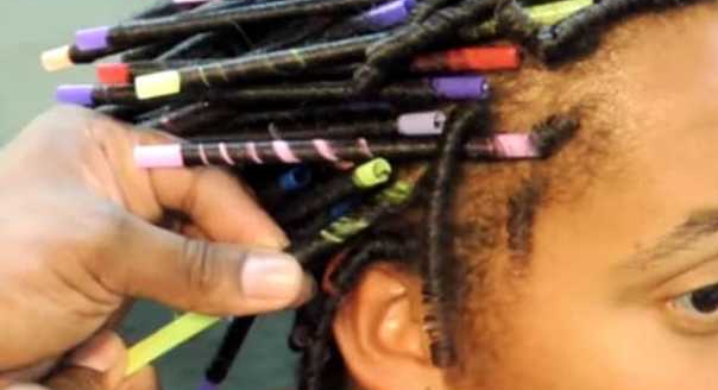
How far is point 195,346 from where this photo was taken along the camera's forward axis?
239 cm

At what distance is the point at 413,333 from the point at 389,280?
0.03 m

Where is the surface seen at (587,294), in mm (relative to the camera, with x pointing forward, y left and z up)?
(952, -124, -54)

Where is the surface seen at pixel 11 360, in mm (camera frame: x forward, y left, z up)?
(928, 182, -87)

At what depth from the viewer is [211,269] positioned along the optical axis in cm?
94

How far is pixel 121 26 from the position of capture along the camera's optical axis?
3.31 feet

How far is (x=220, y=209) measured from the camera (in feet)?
3.22

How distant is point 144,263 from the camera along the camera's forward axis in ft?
3.04

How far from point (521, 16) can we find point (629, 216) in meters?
0.12

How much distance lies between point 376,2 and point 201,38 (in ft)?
0.40

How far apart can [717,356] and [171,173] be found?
1.04ft

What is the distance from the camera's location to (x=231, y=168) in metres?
1.00

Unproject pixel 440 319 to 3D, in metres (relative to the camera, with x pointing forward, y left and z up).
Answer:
(0.99, -0.05, -0.07)

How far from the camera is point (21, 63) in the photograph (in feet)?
11.2

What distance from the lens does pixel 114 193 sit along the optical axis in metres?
0.98

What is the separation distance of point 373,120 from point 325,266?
0.11 m

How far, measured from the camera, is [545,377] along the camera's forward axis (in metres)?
0.97

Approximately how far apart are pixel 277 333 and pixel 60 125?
1472mm
